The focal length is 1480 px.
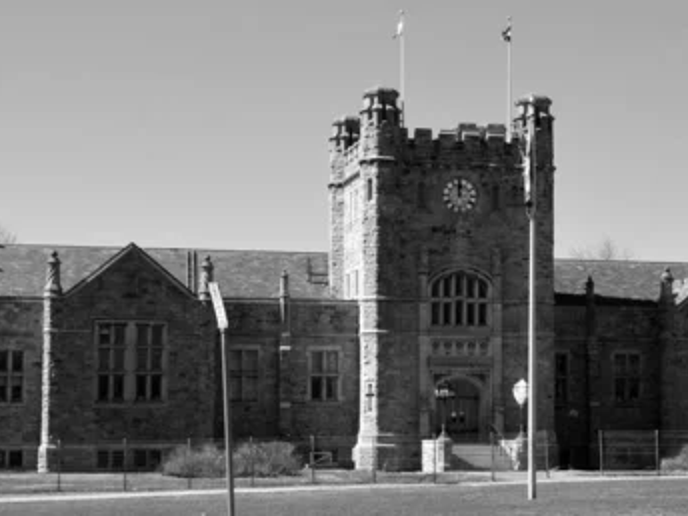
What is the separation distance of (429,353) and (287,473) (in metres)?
7.60

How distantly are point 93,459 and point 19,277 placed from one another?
758 cm

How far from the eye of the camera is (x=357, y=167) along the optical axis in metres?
55.6

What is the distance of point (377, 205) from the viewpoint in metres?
52.7

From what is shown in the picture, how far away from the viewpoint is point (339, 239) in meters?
58.1

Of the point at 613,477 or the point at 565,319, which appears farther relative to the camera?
the point at 565,319

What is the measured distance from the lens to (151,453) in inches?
2046

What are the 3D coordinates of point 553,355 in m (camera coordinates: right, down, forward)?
(7.66, 3.56, 54.13)

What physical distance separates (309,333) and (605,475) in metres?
12.4

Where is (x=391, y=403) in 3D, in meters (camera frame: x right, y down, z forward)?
(1.66, 5.13, 52.55)

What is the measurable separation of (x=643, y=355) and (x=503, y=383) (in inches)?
272

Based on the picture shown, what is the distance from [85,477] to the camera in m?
48.0

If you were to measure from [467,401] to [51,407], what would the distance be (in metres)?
14.8

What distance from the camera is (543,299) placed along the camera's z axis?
176 ft

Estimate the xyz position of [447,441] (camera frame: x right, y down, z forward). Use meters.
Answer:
(3.50, 6.23, 50.41)

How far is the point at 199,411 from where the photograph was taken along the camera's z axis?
52.5 m

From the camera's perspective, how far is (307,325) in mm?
54251

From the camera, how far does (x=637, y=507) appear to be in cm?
3111

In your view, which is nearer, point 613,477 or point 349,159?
point 613,477

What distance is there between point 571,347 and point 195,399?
1454 centimetres
